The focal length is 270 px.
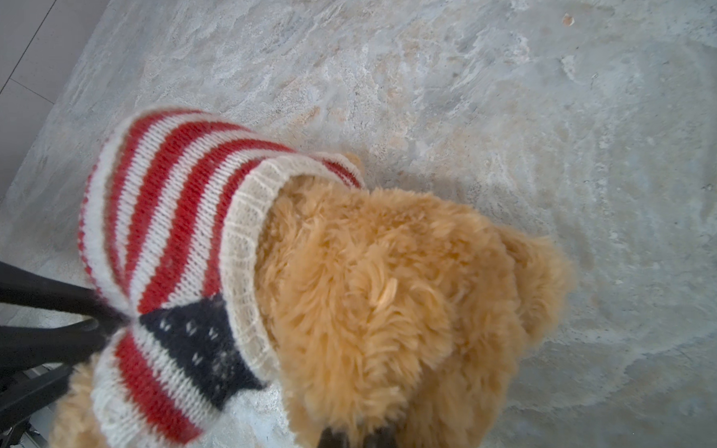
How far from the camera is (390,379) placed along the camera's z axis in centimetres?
6.9

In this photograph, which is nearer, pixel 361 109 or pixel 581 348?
pixel 581 348

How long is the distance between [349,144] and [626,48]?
0.208m

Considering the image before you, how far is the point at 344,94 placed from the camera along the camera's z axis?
278mm

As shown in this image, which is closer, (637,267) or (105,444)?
(105,444)

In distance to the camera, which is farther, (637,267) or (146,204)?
(637,267)

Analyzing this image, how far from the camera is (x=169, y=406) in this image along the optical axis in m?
0.087

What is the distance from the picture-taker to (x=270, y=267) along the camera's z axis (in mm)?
93

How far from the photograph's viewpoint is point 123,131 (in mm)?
117

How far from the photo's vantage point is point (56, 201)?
1.284ft

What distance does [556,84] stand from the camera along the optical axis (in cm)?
21.3

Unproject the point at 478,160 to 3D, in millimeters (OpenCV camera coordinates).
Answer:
(91, -44, 213)

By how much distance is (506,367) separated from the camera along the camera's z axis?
88 mm

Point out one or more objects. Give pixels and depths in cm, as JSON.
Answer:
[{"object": "teddy bear", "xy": [396, 297], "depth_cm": 7.6}]

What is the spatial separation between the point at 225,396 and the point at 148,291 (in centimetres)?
4.7

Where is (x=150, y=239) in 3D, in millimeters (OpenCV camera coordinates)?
(-81, 6, 103)

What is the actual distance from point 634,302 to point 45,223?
65.4 cm

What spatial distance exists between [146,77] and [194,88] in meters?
0.122
